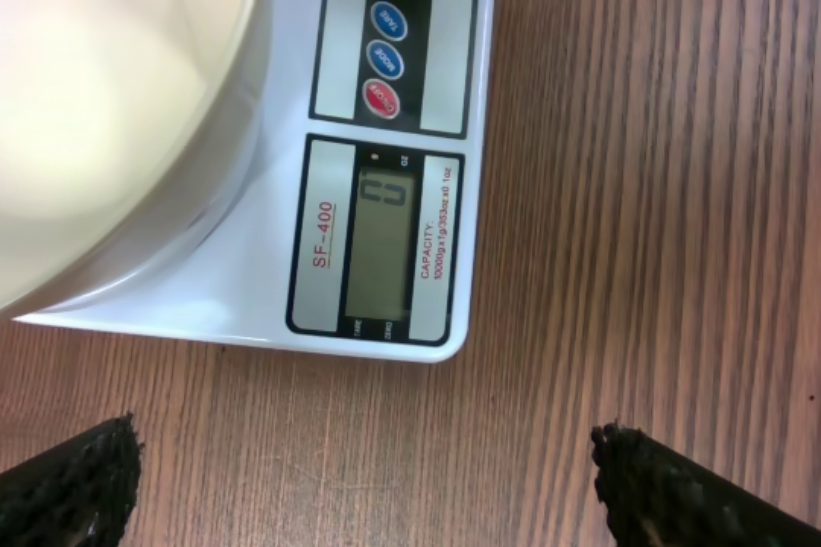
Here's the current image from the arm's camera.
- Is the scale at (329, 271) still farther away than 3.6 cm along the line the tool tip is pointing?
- yes
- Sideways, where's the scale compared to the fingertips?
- left by 1.7 cm
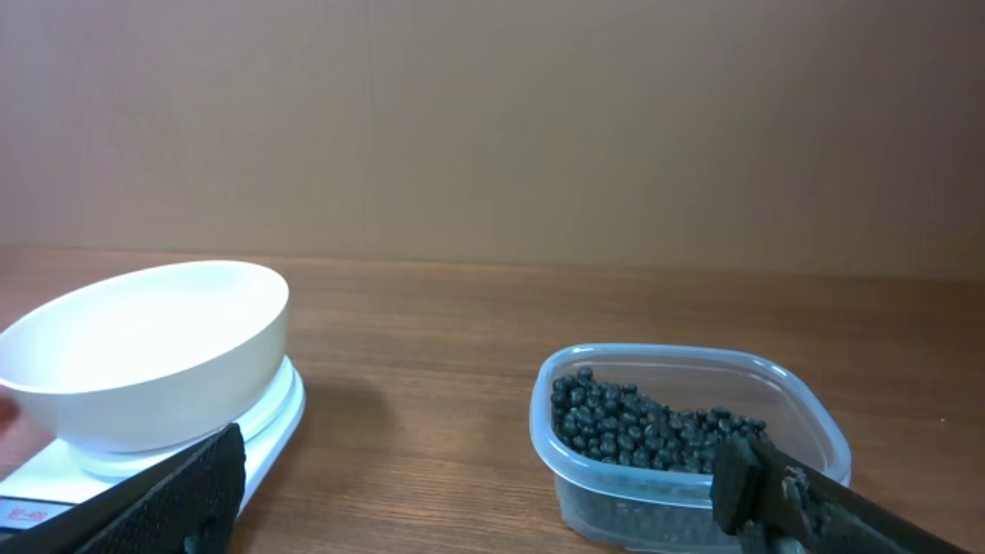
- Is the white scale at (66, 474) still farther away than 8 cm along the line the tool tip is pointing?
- yes
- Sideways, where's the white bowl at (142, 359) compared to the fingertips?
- left by 25.9 cm
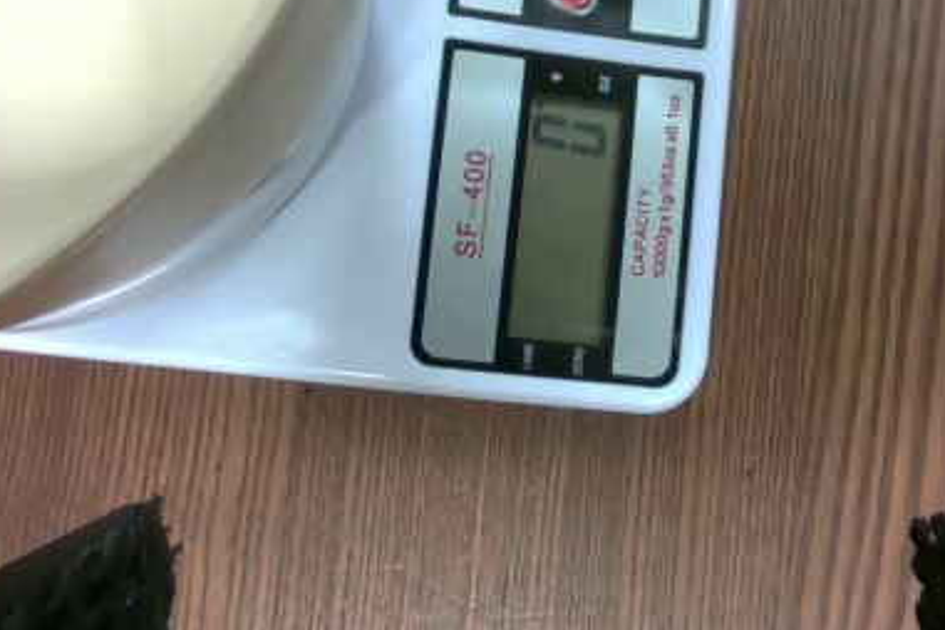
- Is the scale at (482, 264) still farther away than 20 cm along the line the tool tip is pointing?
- no
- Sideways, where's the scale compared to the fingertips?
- left by 1.6 cm
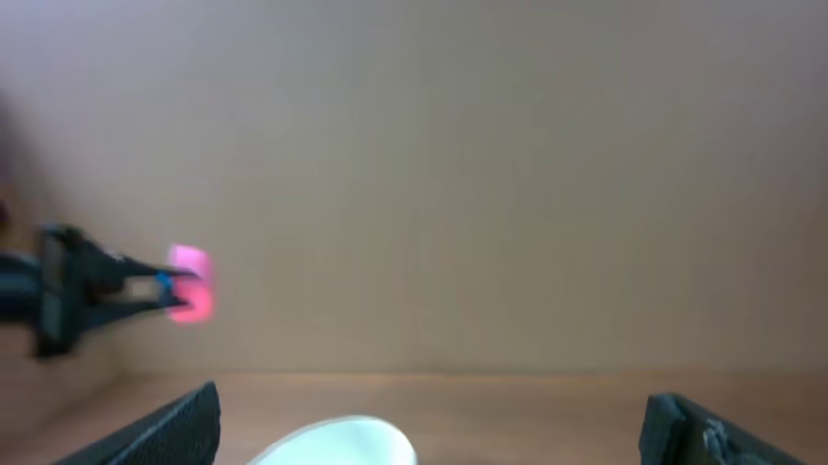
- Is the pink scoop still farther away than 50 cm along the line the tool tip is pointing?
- no
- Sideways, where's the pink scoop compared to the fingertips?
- left by 23.7 cm
